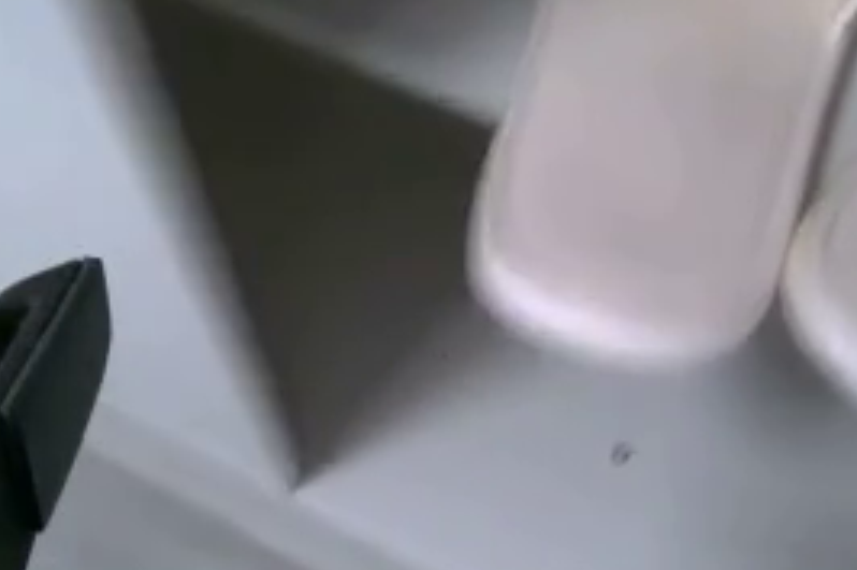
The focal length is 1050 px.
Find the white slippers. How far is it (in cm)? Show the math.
Location: (716, 43)
Edges: (537, 7), (828, 104)
Apparent size = sqrt((828 - 537)^2 + (104 - 7)^2) = 307 px
Physical size: about 8.1 cm
Distance = focal length * physical size / apparent size = 1050 * 8.1 / 307 = 27.7 cm
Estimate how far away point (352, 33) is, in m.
0.299
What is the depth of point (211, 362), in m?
0.342
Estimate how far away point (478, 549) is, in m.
0.474
